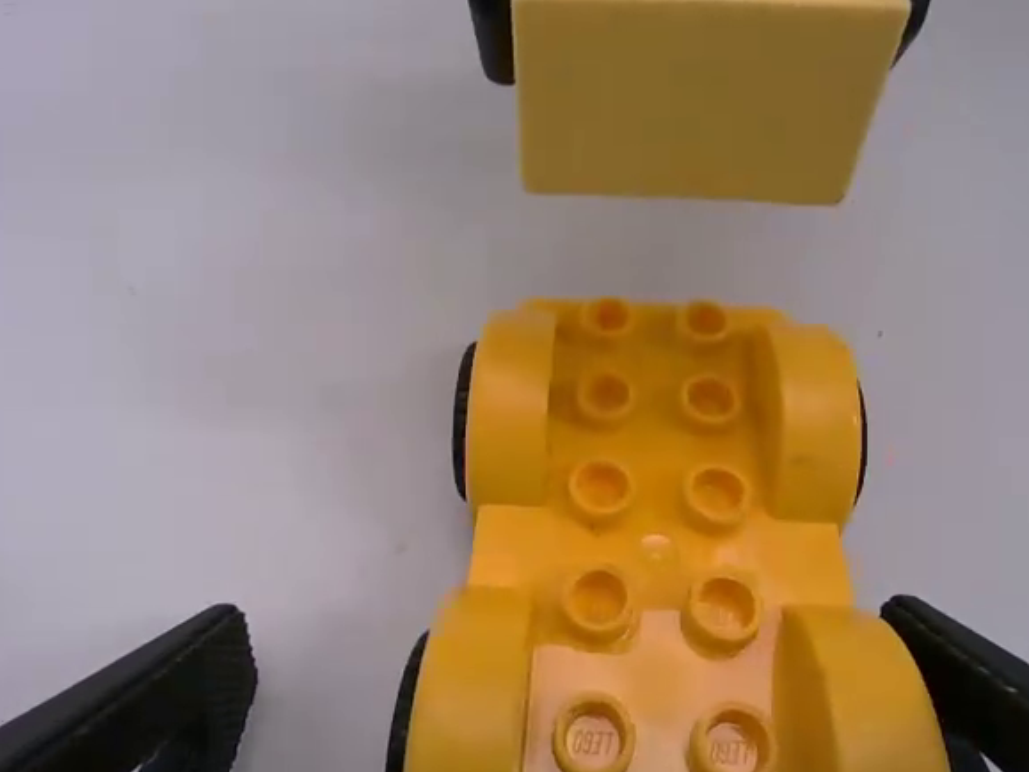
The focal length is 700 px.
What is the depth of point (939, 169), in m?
0.181
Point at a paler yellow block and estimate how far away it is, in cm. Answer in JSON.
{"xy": [679, 73], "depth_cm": 6.0}
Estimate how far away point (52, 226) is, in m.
0.168
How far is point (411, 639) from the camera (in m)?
0.109
